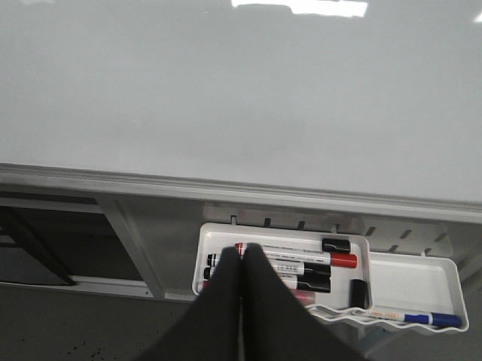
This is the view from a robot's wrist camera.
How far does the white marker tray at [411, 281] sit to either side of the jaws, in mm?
Right by 211 millimetres

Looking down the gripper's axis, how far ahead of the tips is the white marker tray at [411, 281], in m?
0.282 metres

